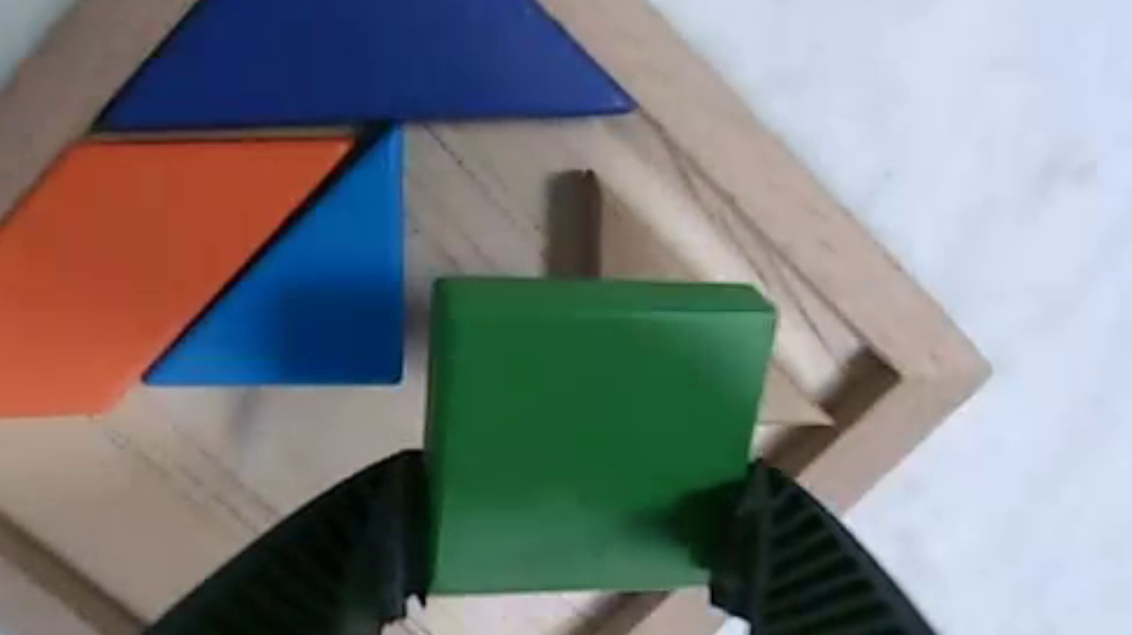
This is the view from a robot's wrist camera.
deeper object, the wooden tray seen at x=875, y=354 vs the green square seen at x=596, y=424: The wooden tray
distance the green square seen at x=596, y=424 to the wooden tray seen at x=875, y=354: 57 millimeters
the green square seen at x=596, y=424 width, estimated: 38 millimeters
